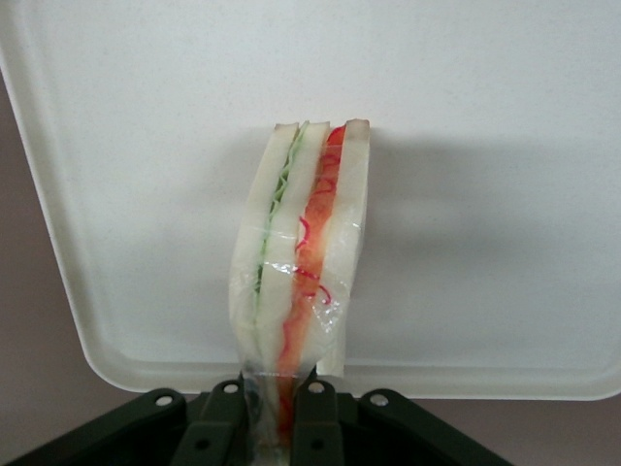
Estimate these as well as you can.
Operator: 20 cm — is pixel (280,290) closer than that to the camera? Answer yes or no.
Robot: yes
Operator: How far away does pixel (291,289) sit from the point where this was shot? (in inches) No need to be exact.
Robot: I'd estimate 5 in.
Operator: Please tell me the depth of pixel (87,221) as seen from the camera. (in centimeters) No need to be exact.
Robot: The camera is 23 cm from pixel (87,221).
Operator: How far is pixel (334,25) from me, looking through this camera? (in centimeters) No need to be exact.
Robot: Somewhere near 19 cm.
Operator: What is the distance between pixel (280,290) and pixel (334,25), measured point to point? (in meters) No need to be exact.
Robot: The distance is about 0.13 m.
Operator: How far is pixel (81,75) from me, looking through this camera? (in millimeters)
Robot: Depth: 198 mm.
